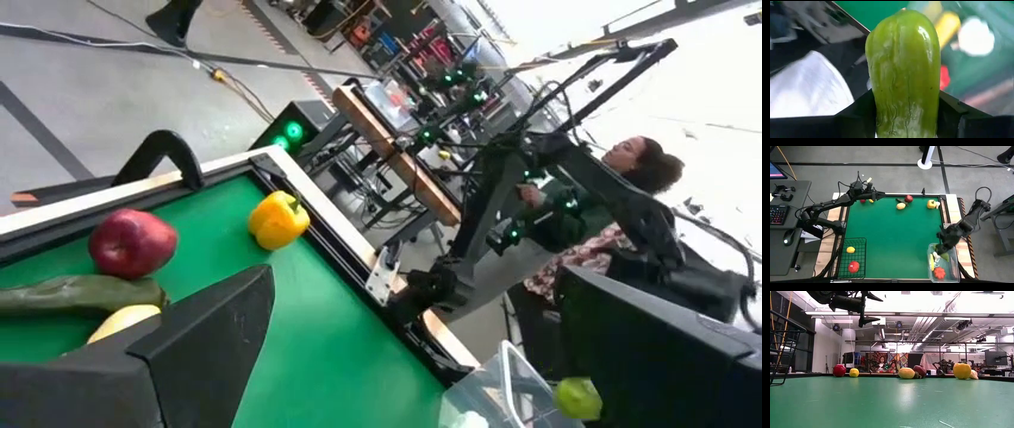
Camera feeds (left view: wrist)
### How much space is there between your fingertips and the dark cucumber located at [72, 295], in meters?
0.333 m

